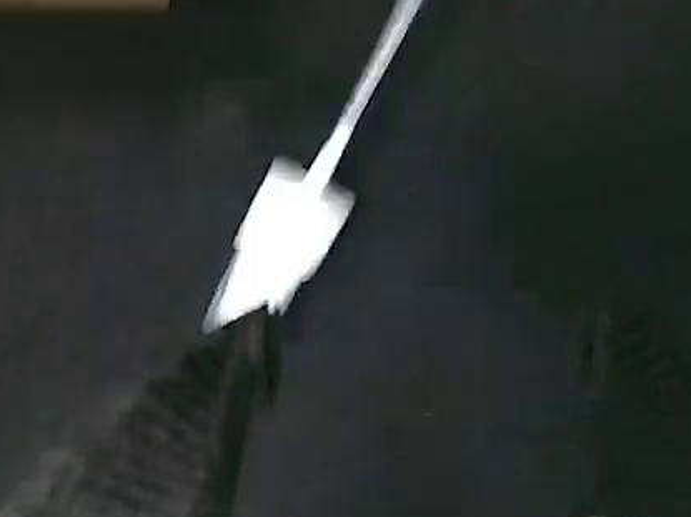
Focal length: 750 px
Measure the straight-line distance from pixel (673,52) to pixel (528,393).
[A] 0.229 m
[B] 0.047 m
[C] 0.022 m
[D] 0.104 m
[D]
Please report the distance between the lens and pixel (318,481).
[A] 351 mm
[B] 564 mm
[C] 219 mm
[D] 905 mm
[C]
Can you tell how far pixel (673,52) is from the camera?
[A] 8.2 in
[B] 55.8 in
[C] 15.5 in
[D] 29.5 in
[A]
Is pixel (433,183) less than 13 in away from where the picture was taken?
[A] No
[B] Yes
[B]
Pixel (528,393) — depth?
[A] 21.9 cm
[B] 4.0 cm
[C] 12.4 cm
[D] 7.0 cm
[A]
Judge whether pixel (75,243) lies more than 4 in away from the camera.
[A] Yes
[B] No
[A]
